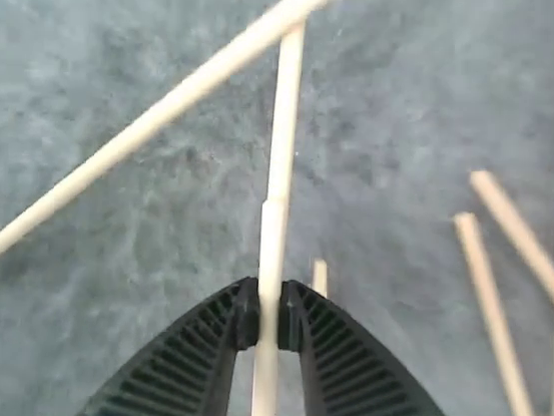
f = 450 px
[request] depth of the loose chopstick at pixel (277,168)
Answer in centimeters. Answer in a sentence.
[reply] The loose chopstick at pixel (277,168) is at a depth of 15.0 cm.
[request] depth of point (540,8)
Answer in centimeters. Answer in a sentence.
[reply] Point (540,8) is at a depth of 14.5 cm.
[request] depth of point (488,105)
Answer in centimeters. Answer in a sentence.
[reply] Point (488,105) is at a depth of 15.0 cm.
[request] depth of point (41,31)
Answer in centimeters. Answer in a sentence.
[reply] Point (41,31) is at a depth of 15.6 cm.
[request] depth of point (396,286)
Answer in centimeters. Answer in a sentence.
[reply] Point (396,286) is at a depth of 16.0 cm.
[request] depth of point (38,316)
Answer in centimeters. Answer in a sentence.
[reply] Point (38,316) is at a depth of 17.1 cm.
